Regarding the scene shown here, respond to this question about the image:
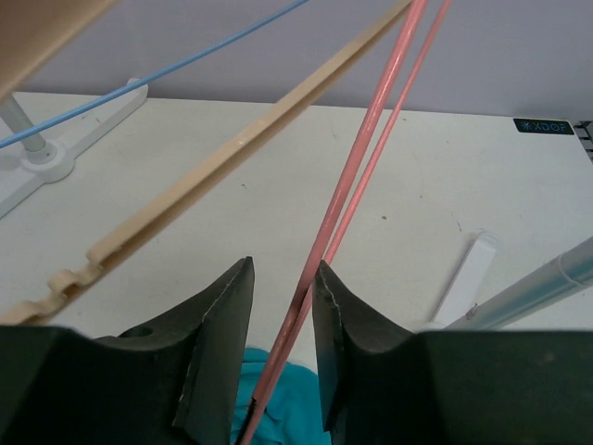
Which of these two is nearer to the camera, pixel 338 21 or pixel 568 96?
pixel 338 21

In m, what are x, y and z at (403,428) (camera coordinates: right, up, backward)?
(0.011, -0.020, -0.037)

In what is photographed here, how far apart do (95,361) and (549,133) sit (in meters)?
0.789

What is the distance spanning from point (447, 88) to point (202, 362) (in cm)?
64.8

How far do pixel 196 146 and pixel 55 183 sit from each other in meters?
0.200

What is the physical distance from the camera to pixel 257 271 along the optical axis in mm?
464

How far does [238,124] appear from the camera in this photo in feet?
1.898

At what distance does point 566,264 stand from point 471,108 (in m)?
0.514

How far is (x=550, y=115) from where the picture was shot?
0.663 m

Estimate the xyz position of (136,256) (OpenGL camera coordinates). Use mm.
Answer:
(-203, -36, -458)

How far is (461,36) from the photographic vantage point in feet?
1.713

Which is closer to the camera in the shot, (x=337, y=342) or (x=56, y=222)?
(x=337, y=342)

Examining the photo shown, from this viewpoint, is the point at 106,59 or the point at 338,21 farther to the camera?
the point at 106,59

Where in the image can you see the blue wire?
(167,72)

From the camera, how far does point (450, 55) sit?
1.800ft

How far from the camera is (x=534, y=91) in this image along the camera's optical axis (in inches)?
24.11

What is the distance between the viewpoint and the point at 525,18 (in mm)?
499

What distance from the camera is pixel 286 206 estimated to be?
515mm
